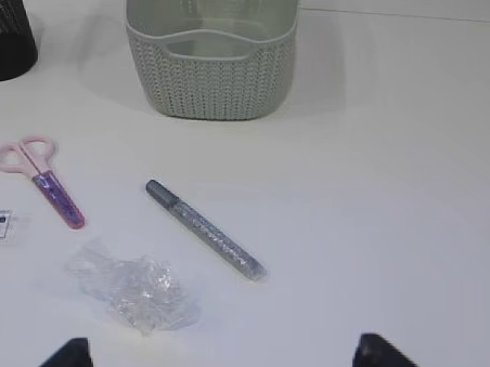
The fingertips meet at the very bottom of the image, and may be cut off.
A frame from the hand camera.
The horizontal offset in the image from the tool tip to the plastic sheet seen at (134, 286) is 6.0 centimeters to the left.
Along the tool axis, the plastic sheet seen at (134, 286) sits beyond the tool tip by 25.1 centimeters.
